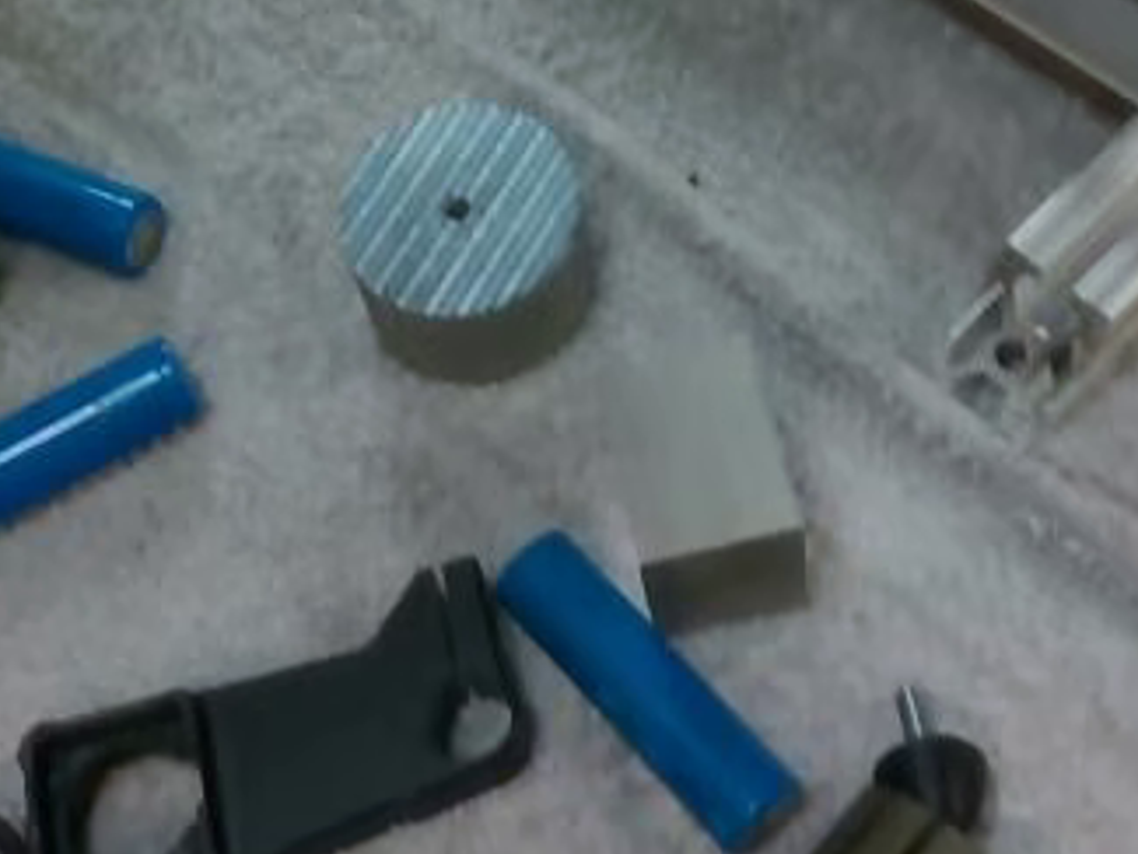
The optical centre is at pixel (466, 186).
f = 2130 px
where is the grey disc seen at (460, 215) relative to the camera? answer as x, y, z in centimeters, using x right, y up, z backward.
(-0.1, -0.6, -42.4)
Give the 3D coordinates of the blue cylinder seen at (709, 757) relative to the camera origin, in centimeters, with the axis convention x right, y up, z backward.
(4.2, -10.0, -37.3)
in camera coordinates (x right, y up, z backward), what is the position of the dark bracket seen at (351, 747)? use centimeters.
(-2.1, -10.1, -38.7)
